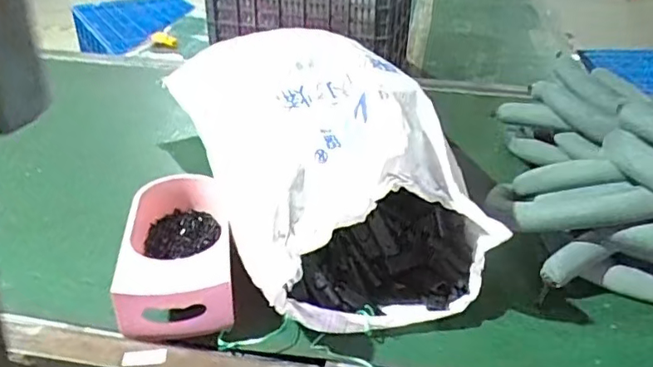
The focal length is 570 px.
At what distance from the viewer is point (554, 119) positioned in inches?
46.44

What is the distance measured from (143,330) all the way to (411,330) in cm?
35.2

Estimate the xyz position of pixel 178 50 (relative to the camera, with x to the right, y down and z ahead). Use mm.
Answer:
(-517, -465, 1972)

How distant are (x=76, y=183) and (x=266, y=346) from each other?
24.70 inches

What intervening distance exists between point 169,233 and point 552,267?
588mm

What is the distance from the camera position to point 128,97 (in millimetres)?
1535

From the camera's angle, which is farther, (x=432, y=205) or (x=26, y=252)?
(x=26, y=252)

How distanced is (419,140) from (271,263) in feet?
0.883

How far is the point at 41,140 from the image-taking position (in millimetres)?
1275

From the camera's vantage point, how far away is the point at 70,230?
0.965 metres

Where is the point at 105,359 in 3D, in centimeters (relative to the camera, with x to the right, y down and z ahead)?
(-27.6, 22.0, 70.4)

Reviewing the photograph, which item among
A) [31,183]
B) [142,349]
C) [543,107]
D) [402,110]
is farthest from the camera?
[543,107]

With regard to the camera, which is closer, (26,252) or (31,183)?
(26,252)

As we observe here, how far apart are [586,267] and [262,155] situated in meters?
0.521

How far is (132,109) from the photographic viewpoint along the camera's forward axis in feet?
5.053

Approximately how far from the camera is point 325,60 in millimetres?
938

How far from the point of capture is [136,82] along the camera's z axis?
153.1cm

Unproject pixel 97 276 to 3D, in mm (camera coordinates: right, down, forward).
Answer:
(-354, 144, 874)

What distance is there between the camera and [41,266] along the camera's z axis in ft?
2.887

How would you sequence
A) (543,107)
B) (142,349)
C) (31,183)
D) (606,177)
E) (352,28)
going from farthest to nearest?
(352,28)
(543,107)
(31,183)
(606,177)
(142,349)

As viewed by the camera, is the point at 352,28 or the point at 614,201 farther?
the point at 352,28

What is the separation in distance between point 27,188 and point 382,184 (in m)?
0.695

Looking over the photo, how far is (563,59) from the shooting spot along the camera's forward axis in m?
1.286
